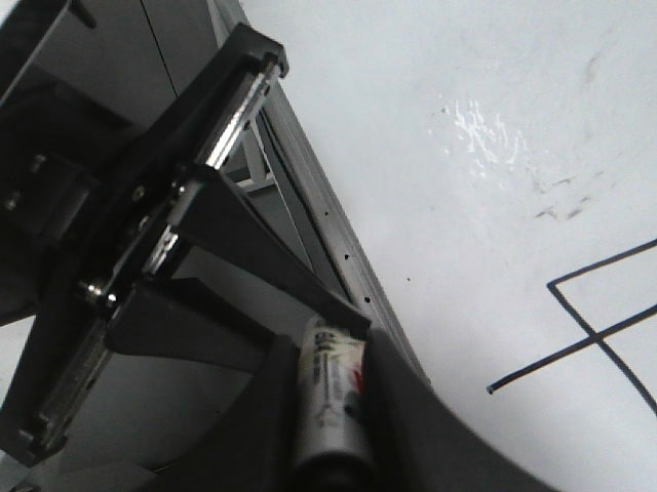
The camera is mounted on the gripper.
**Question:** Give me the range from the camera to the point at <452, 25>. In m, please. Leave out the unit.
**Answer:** 0.276

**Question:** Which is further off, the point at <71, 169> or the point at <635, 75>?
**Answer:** point at <635, 75>

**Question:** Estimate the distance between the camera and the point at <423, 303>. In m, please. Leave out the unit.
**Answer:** 0.262

